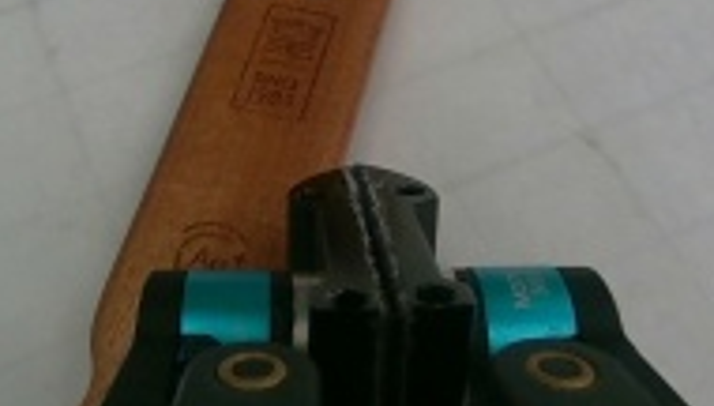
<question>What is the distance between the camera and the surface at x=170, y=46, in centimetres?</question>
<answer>12.7 centimetres</answer>
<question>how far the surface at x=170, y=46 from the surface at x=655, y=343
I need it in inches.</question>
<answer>3.2 inches</answer>
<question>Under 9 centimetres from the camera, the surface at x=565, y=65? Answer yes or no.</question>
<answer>no</answer>
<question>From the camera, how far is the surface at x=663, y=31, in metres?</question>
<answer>0.135 metres</answer>
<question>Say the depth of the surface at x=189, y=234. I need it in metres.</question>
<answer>0.097 metres</answer>
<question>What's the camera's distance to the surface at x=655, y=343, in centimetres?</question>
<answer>11.0 centimetres</answer>
